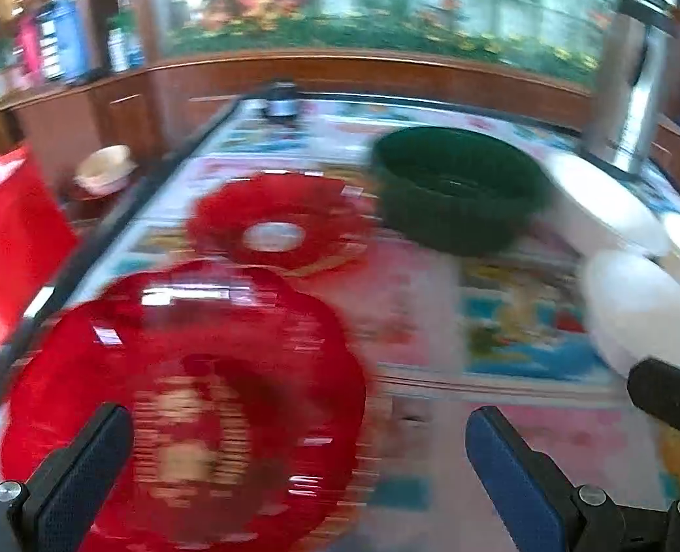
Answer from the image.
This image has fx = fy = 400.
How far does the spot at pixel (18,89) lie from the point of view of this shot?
124.6 centimetres
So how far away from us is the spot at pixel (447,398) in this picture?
22.6 centimetres
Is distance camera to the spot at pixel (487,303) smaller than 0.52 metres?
Yes
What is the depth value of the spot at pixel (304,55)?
116.2 centimetres
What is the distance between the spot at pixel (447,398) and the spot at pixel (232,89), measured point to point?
132.2 centimetres
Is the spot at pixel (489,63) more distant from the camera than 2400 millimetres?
No
